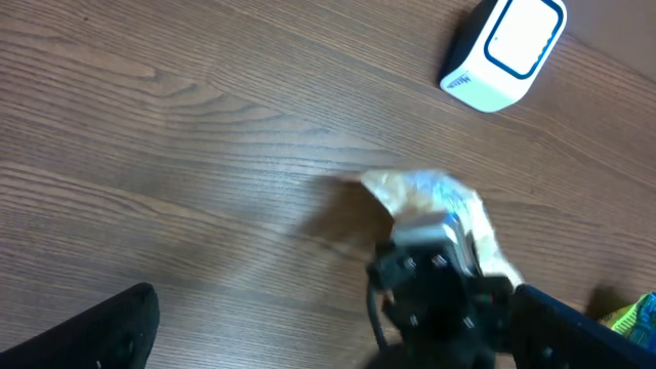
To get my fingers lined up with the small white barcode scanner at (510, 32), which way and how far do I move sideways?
right: 0.199 metres
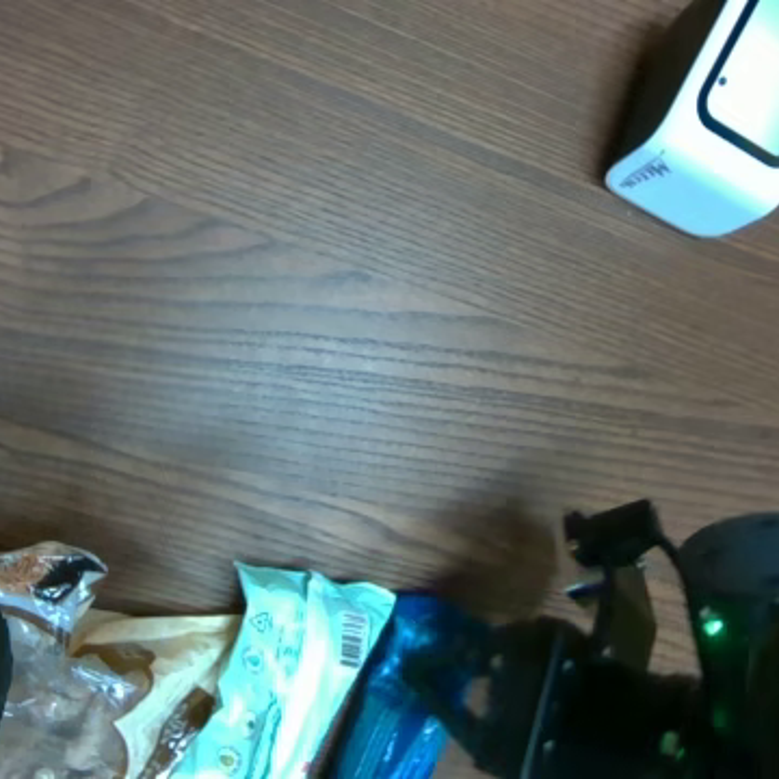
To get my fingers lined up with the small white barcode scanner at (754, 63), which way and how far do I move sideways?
right: 0.201 metres
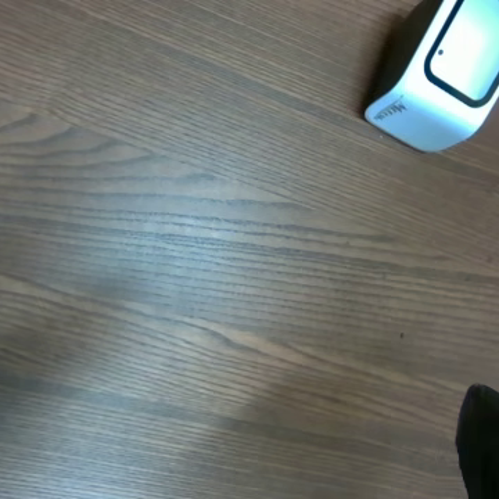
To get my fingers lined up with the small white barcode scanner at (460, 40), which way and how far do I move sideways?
right: 0.199 metres
